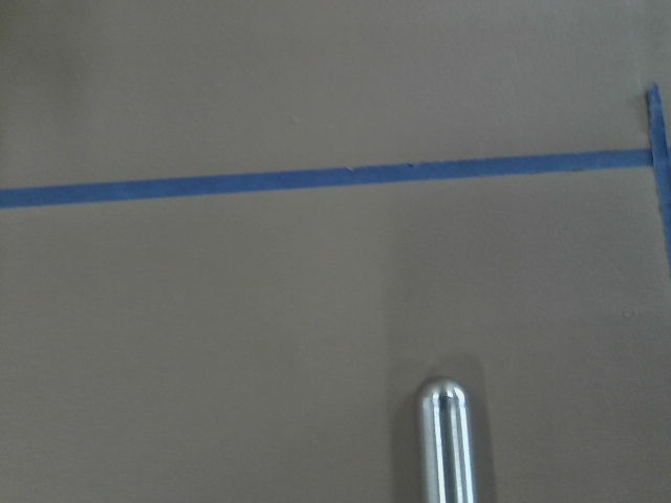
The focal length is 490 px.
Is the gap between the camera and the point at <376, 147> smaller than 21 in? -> Yes.
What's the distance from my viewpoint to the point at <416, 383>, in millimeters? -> About 230 mm from the camera.
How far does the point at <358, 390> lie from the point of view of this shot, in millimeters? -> About 228 mm from the camera.
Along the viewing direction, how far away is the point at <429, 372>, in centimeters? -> Depth: 23.1 cm.
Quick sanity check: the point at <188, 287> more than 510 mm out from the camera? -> No.
